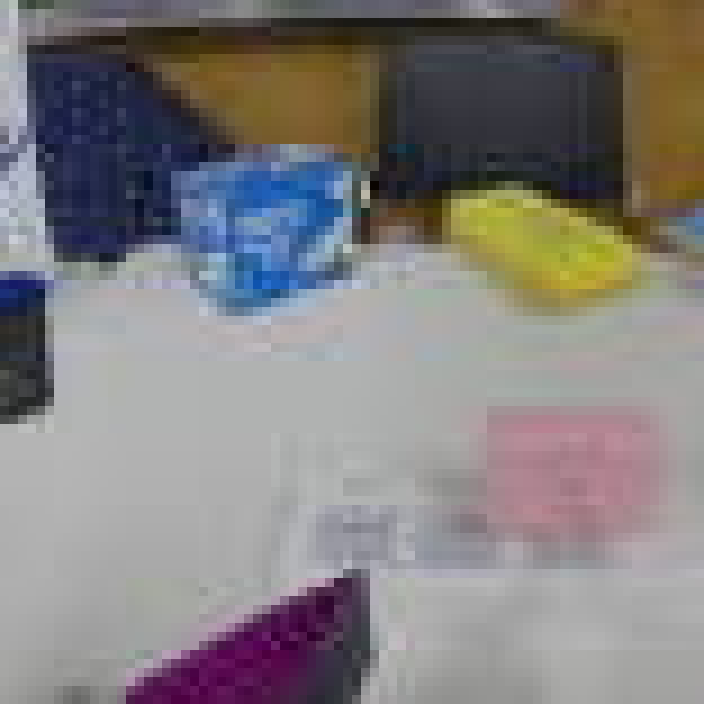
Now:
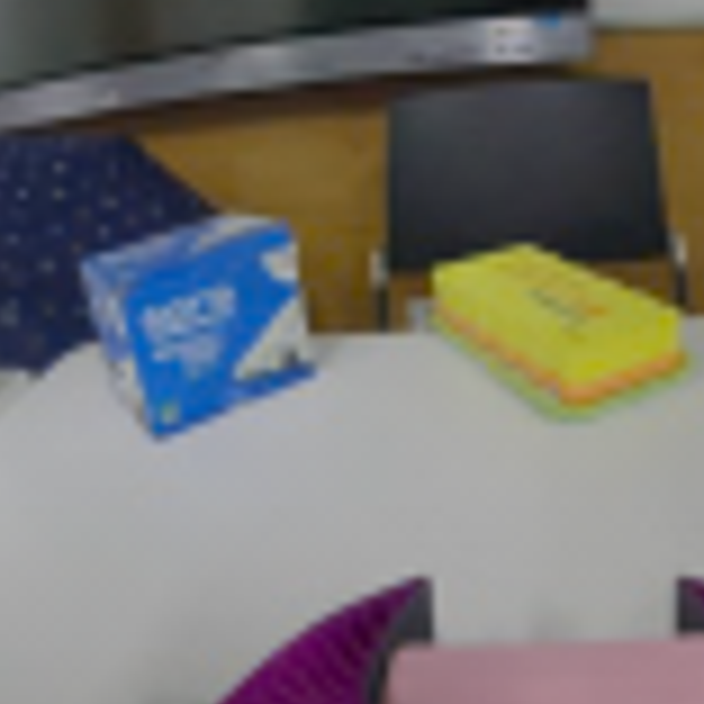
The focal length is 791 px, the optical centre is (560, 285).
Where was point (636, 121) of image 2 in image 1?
[608, 82]
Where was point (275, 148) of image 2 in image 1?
[270, 76]
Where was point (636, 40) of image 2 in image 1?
[611, 5]
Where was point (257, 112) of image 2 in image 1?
[256, 42]
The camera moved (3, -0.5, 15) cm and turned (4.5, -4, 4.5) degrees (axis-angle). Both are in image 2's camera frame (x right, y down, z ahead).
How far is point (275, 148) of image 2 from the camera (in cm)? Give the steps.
Match in image 1: (270, 76)
Lens distortion: too large to triangulate
Depth: about 144.4 cm
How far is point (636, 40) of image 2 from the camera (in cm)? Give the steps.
Match in image 1: (611, 5)
Lens distortion: too large to triangulate
Depth: about 141.4 cm
